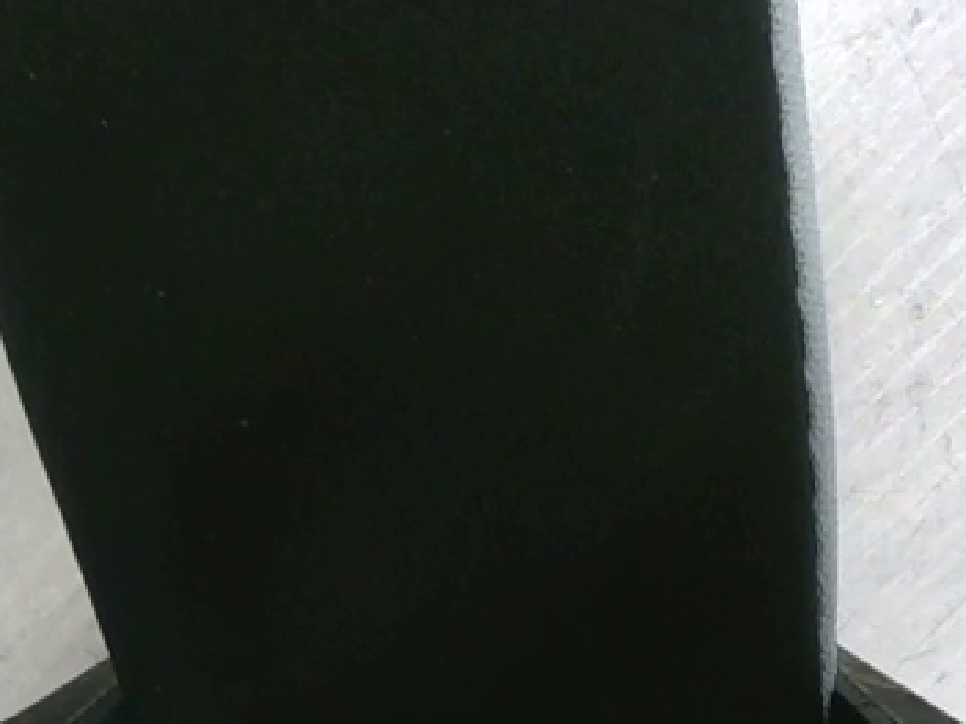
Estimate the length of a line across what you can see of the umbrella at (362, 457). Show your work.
True size ≈ 6.7 cm
Edge pixels: (58, 494), (812, 404)
Size in pixels = √((812 - 58)² + (494 - 404)²) = 759 px
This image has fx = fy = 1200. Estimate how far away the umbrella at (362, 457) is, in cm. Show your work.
Distance = focal length · true size / size in pixels = 1200 · 6.7 / 759 = 10.6 cm
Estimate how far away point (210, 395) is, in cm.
10.2
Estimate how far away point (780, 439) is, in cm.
10.5
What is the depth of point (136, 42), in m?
0.091
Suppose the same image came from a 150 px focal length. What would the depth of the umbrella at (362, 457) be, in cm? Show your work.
Distance = focal length · true size / size in pixels = 150 · 6.7 / 759 = 1.3 cm
